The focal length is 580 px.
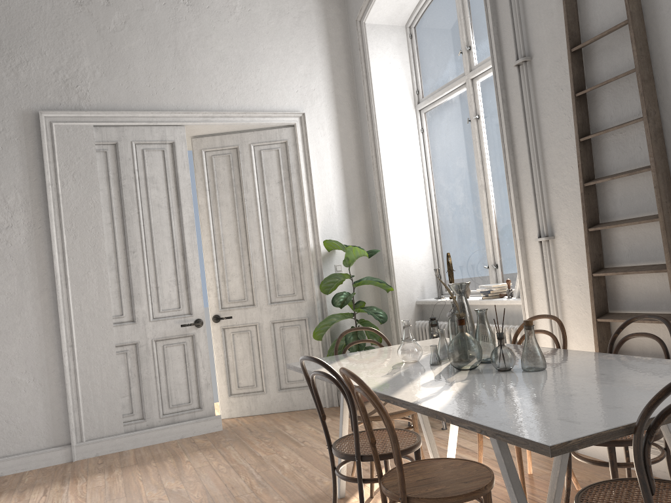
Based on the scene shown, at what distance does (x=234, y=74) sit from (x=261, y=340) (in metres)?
2.60

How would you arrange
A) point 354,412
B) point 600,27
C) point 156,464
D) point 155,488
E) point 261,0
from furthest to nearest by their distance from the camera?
point 261,0 > point 156,464 > point 155,488 > point 600,27 > point 354,412

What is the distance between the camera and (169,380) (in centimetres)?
519

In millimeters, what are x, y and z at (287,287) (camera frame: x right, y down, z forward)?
(-478, 304, 5761)

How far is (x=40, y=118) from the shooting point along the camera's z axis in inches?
192

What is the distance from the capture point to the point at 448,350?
2.64m

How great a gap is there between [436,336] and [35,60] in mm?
4084

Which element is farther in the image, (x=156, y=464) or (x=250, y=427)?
(x=250, y=427)

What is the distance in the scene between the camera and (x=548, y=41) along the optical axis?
11.7ft

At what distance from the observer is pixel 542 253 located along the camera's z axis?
3.74m

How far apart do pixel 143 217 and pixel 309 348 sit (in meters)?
2.01

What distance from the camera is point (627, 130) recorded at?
3119 millimetres

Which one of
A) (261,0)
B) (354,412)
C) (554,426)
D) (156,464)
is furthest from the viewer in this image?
(261,0)

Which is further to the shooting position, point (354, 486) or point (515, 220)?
point (515, 220)

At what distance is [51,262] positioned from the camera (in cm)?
486

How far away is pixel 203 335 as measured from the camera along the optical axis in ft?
17.4

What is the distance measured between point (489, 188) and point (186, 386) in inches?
126

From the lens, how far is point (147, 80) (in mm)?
5269

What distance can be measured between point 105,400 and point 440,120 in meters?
3.95

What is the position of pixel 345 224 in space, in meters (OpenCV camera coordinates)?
(0.10, -0.32, 5.91)

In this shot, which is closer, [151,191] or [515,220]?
[515,220]

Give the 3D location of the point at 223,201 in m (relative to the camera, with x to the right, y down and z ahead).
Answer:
(-1.11, -0.55, 5.80)

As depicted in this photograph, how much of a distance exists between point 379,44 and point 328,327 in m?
2.85
